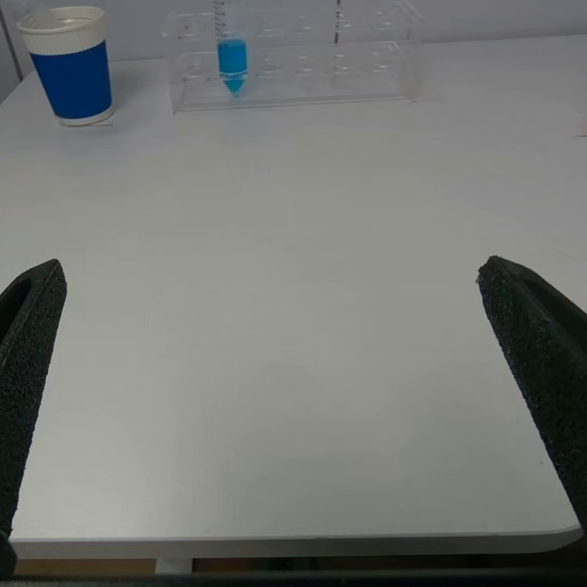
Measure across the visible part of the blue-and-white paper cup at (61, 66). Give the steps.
Physical span ≈ 6.6 cm
Opposite edges: (36, 69), (108, 63)
Apparent span = √((108 - 36)² + (69 - 63)²) = 72 px
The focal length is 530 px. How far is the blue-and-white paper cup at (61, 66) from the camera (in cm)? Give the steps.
Depth = focal length × physical span / apparent span = 530 × 6.6 / 72 = 48.6 cm
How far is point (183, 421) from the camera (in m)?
0.255
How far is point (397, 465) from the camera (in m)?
0.230
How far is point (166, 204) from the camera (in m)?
0.403
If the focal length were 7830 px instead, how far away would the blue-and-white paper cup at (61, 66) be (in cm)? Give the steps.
Depth = focal length × physical span / apparent span = 7830 × 6.6 / 72 = 717.8 cm
